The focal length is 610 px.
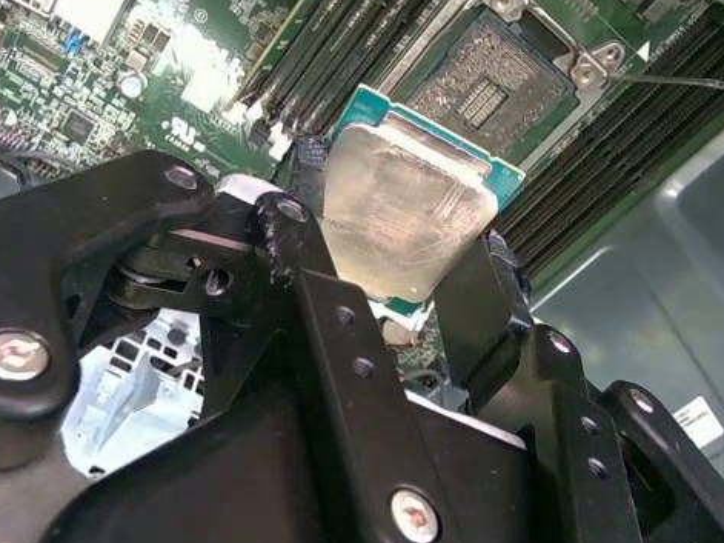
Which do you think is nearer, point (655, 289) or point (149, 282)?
point (149, 282)

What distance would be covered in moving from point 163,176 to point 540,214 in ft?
0.70

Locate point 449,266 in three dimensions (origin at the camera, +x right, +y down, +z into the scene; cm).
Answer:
(2.2, -0.1, 15.5)

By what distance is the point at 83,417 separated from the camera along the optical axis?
10.78 inches

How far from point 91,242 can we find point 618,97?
0.23 meters

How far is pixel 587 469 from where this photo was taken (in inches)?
3.33

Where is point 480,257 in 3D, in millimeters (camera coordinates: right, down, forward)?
(28, -3, 147)

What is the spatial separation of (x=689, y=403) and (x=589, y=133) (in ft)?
0.38

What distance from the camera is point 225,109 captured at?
254mm

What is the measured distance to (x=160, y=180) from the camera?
100 mm

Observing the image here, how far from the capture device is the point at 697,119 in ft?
0.84

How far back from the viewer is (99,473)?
0.880 ft

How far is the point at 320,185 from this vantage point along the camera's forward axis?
130mm

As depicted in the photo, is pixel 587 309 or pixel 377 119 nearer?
pixel 377 119

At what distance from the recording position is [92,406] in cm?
28.1

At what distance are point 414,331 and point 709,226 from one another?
0.14 meters

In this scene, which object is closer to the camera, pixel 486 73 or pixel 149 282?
pixel 149 282
